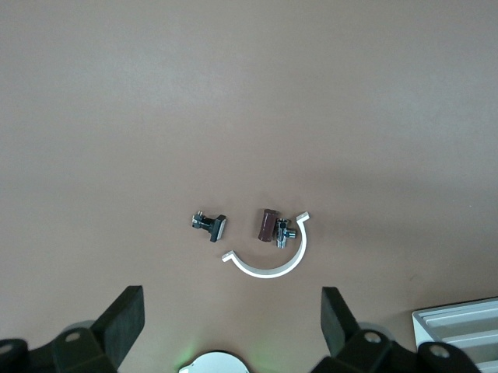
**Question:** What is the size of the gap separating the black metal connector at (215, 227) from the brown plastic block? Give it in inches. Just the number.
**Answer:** 2.8

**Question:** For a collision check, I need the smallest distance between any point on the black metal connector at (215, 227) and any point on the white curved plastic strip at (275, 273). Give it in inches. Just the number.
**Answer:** 1.5

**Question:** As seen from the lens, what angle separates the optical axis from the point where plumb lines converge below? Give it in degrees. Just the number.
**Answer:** 12

